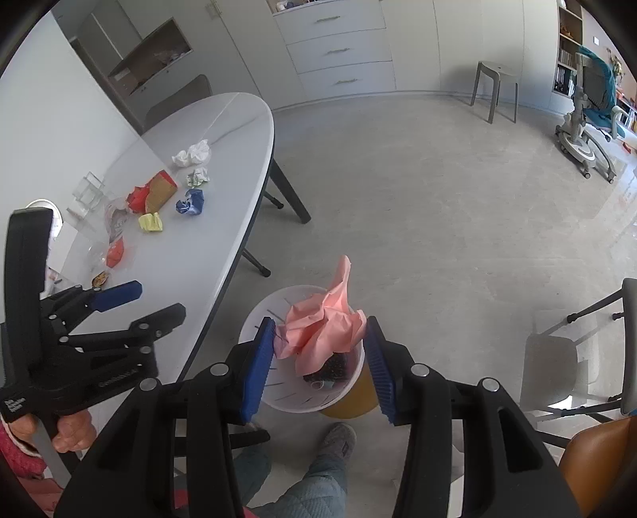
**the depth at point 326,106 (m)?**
About 1.80 m.

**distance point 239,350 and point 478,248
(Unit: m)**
Around 1.14 m.

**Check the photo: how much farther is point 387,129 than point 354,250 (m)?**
0.35 m more distance.

